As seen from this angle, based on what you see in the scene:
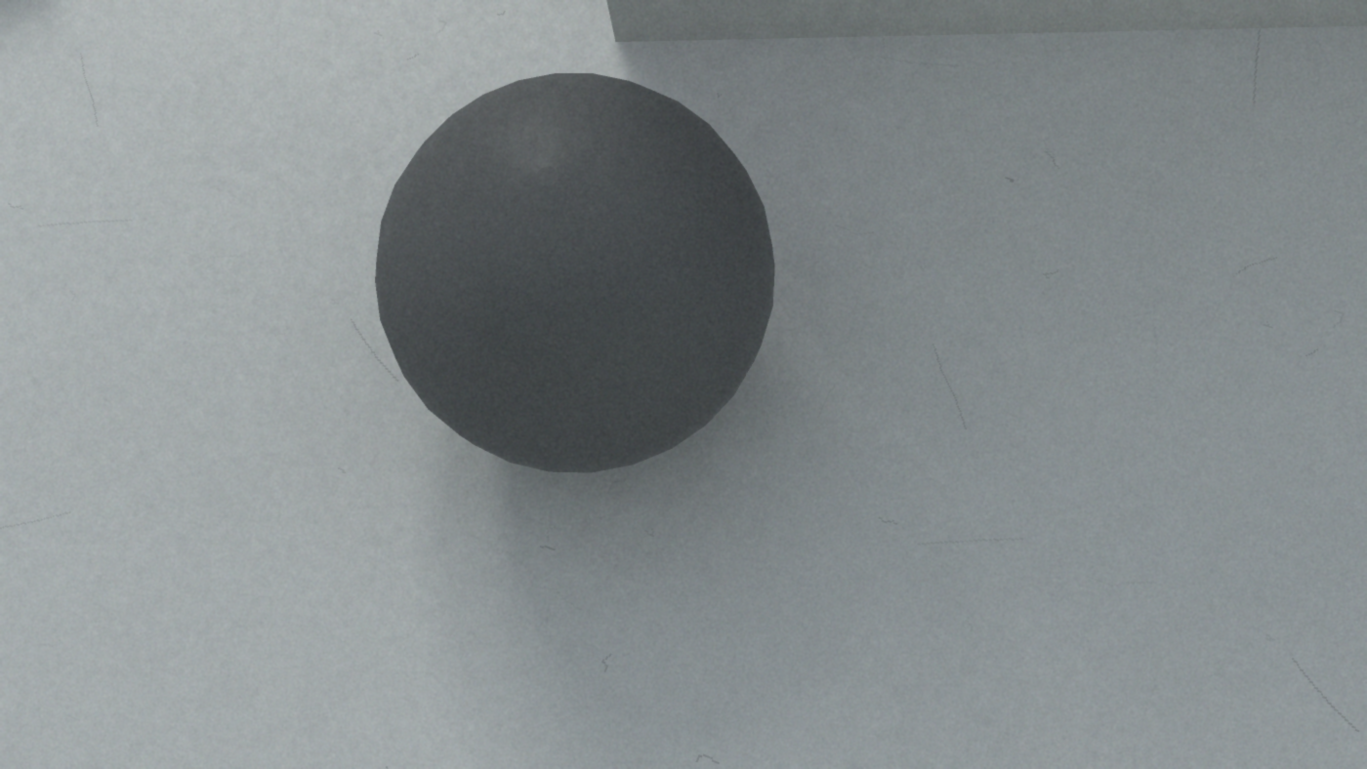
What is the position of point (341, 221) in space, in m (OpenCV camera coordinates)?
(-0.054, -0.026, 0.392)

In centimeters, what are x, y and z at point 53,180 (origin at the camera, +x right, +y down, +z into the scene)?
(-10.2, -3.3, 40.0)

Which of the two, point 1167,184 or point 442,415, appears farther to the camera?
point 1167,184

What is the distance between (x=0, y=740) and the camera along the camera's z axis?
362 mm

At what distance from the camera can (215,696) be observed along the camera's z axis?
361mm

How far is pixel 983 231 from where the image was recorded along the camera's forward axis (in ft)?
1.251

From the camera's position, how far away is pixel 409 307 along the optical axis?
1.099 feet

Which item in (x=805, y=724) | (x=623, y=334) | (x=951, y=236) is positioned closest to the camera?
(x=623, y=334)

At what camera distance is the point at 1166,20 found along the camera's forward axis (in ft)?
1.281

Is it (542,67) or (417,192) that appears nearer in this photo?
(417,192)

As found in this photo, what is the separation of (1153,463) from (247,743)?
138mm

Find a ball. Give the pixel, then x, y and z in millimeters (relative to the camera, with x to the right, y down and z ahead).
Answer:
[574, 272], at (-14, -15, 324)

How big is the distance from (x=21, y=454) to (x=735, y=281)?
0.395 ft

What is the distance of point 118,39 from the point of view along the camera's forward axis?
0.411 meters

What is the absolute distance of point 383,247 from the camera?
1.123 ft

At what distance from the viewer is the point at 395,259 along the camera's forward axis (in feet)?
1.107

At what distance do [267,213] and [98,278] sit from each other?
29 millimetres

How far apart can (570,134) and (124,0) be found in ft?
0.389
